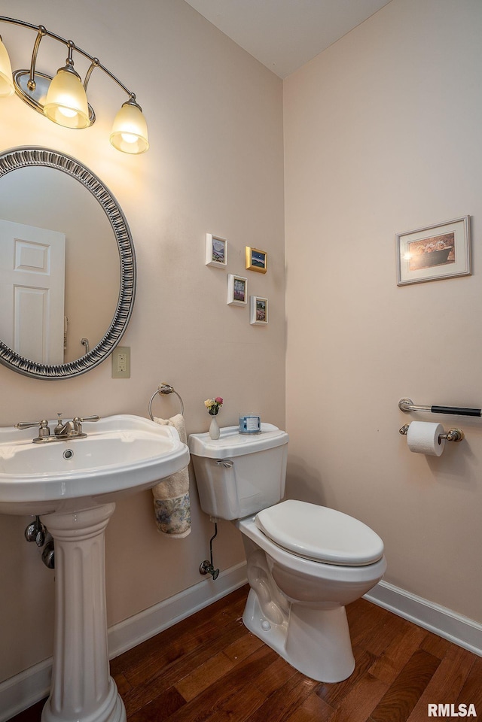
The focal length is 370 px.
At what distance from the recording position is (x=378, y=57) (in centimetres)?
172

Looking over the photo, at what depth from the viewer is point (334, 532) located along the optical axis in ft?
4.24

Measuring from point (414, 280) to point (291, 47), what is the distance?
4.70ft

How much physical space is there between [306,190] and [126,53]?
41.0 inches

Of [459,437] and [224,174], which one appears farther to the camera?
[224,174]

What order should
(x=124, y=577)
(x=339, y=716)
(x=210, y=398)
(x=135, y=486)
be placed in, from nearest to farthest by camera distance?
(x=135, y=486) < (x=339, y=716) < (x=124, y=577) < (x=210, y=398)

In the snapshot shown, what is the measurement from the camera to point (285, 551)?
1248 millimetres

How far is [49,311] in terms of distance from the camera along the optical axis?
1.25m

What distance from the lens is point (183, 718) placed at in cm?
113

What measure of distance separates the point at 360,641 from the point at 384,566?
513mm

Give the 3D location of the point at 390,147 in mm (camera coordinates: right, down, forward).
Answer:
(687, -982, 1683)

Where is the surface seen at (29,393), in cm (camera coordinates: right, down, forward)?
(-69, 11, 120)

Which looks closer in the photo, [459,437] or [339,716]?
[339,716]

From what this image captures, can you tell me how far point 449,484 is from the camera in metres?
1.49

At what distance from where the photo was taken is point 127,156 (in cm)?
145

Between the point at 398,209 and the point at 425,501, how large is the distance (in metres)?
1.29

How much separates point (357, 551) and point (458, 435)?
2.09ft

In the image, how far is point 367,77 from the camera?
1.76 m

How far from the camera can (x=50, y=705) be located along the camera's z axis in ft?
3.45

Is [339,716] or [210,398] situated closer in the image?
[339,716]

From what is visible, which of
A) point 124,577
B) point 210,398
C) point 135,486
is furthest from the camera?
point 210,398

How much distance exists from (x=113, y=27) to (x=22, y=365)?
4.41 ft

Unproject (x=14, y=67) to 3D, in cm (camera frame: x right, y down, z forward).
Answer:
(-72, -94, 117)
